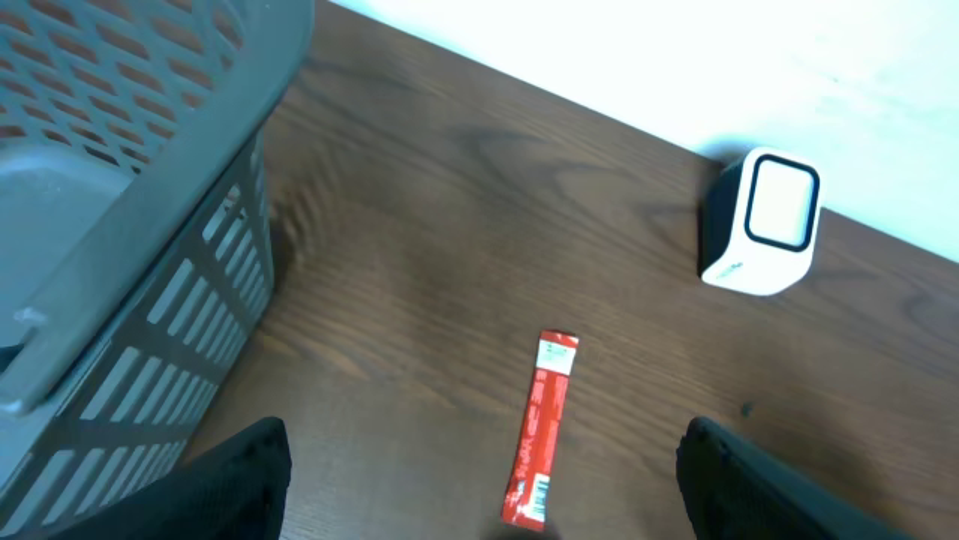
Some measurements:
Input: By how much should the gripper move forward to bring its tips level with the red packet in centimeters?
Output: 18.9 cm
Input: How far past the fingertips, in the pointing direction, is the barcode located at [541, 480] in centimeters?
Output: 20.3 cm
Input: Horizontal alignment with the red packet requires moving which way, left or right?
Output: right
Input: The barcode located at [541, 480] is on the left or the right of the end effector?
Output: right
